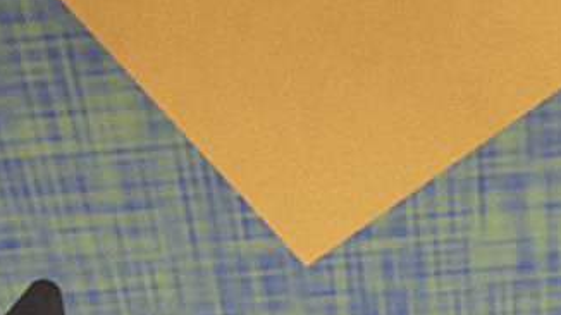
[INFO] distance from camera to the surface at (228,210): 165 mm
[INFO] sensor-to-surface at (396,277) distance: 167 mm
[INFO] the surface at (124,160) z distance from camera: 163 mm
